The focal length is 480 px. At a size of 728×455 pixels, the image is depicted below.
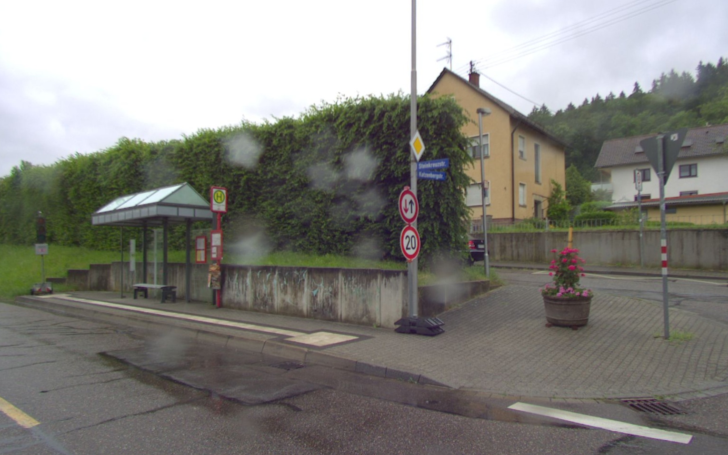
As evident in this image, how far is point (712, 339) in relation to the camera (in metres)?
6.35

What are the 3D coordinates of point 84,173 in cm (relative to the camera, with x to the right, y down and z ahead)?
(-1231, -233, 2109)

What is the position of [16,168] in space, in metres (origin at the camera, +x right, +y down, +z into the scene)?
(-20.53, -3.37, 28.25)

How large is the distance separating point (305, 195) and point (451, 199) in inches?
172

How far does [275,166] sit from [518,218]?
17.7 metres

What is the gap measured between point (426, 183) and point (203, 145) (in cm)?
886

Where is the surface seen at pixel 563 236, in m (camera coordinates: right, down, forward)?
(7.26, 0.33, 17.26)

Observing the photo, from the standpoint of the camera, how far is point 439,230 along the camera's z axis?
10.5 m

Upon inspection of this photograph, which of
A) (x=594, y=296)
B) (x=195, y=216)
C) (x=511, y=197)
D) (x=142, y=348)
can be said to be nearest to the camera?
(x=594, y=296)

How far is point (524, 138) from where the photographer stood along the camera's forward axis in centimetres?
2864

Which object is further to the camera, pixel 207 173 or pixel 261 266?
pixel 207 173

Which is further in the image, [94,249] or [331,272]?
[94,249]

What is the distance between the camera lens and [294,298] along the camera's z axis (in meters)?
10.3

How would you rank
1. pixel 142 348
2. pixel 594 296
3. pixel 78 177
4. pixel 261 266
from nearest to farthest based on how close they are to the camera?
pixel 594 296, pixel 261 266, pixel 142 348, pixel 78 177

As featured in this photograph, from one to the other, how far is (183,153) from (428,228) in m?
10.6

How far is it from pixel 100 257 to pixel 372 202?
14.3 metres

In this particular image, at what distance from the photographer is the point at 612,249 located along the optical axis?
16185mm

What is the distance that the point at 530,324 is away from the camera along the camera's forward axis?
8050 mm

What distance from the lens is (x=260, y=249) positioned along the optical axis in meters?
14.8

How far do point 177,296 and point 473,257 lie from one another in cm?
916

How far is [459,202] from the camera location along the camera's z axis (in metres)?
11.1

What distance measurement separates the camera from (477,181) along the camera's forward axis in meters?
10.9

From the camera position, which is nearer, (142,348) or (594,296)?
(594,296)
